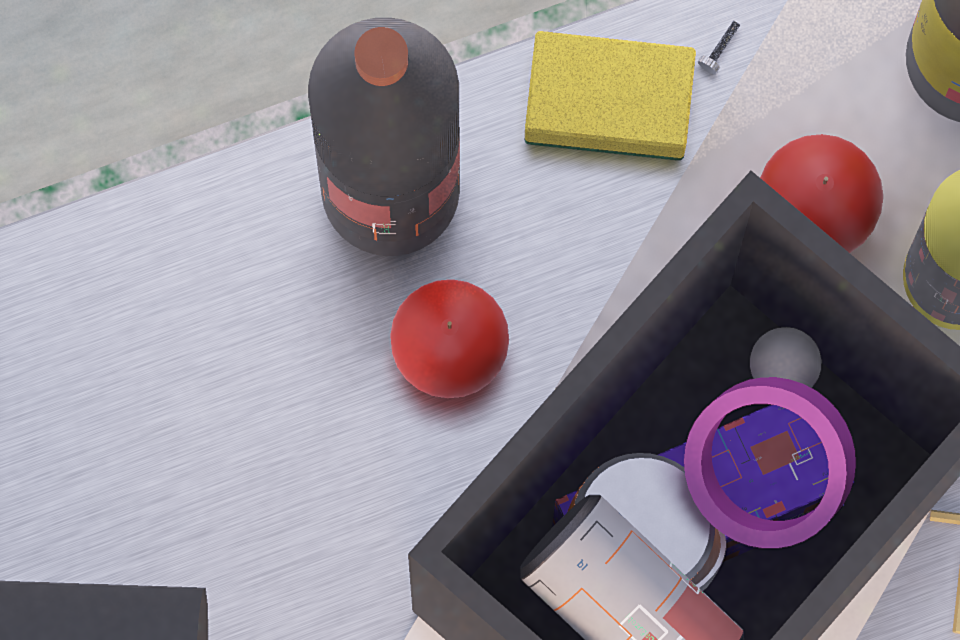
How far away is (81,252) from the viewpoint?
266.9 centimetres

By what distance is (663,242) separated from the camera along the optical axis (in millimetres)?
2669

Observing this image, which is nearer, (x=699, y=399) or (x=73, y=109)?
(x=699, y=399)

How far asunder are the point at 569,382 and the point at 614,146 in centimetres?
28.3

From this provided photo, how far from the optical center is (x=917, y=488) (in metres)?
2.412

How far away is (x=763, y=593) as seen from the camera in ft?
8.589

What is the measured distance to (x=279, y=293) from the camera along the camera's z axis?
2664mm

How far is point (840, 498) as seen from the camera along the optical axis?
2431 mm

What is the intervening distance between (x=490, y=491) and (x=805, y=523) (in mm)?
185

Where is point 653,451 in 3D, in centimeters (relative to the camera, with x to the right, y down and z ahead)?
(10.8, 8.2, 263.7)

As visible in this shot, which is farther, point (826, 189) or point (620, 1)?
point (620, 1)

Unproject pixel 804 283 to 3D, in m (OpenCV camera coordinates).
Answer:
(0.193, -0.022, 2.517)

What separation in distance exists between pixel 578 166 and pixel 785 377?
23.9 centimetres

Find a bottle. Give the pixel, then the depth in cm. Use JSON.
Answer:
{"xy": [386, 135], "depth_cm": 242.4}

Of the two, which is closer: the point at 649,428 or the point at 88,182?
the point at 649,428

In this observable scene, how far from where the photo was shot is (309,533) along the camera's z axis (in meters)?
2.631

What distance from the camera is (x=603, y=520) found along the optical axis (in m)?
2.396

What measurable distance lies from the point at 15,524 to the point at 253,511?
148mm
